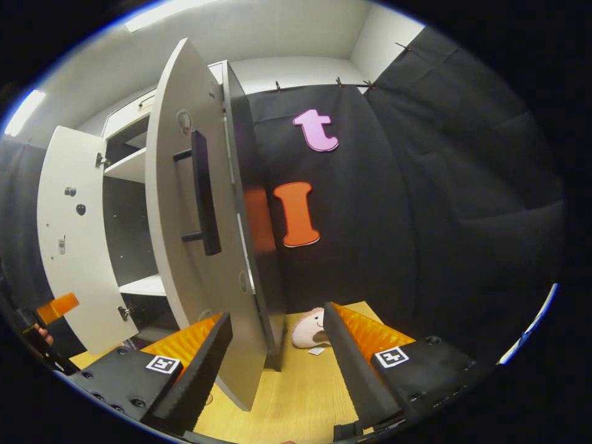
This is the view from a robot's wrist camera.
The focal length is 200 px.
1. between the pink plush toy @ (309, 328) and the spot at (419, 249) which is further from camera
Probably the spot at (419, 249).
